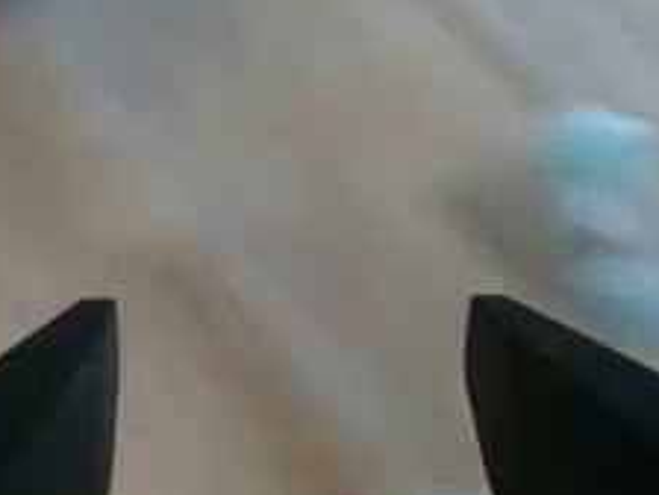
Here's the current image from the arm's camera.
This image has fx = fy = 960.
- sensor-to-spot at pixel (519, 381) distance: 94 mm
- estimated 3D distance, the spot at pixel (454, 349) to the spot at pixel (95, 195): 125 mm
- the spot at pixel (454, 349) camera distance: 292 mm
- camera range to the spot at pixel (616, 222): 300 mm
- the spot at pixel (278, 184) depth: 309 mm
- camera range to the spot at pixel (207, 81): 321 mm
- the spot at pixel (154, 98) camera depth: 320 mm
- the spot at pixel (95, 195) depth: 311 mm
